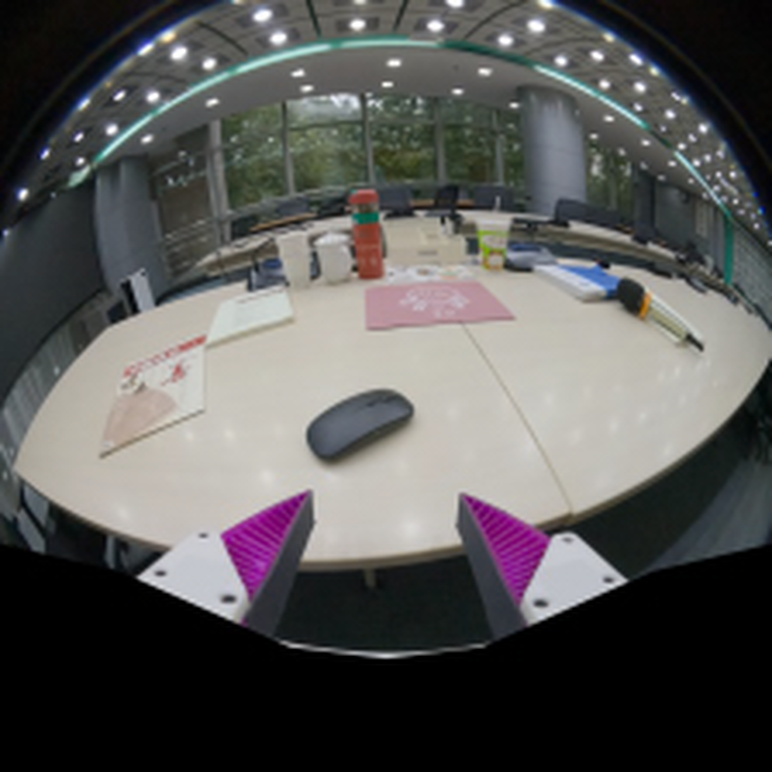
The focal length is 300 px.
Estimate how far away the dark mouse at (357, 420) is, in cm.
30.0
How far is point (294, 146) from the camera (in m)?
3.757
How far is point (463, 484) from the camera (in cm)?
24.2
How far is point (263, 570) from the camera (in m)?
0.085
